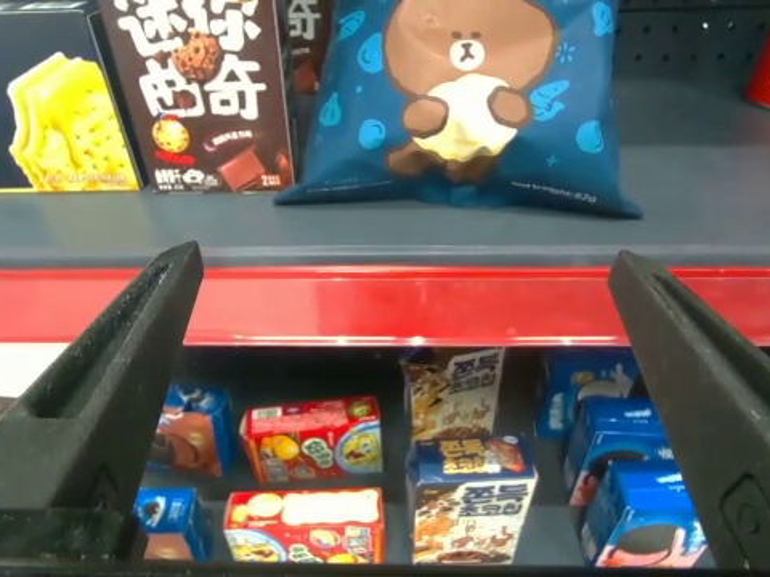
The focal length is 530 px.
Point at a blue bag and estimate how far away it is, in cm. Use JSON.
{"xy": [466, 119], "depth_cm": 26.5}
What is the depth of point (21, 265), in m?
0.297
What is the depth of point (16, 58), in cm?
29.2
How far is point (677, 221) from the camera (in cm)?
29.6
